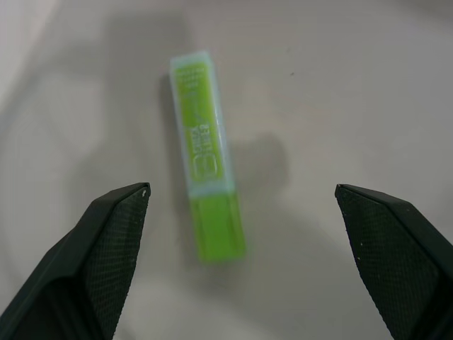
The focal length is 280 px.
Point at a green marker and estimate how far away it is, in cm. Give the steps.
Position in the image: (209, 180)
Edges: (189, 54), (223, 260)
Size in pixels = sqrt((223 - 189)^2 + (260 - 54)^2) = 209 px
Physical size: about 11.5 cm
Depth = focal length * physical size / size in pixels = 280 * 11.5 / 209 = 15.4 cm
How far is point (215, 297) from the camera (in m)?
0.147
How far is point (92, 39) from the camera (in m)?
0.188
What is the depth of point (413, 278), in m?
0.064
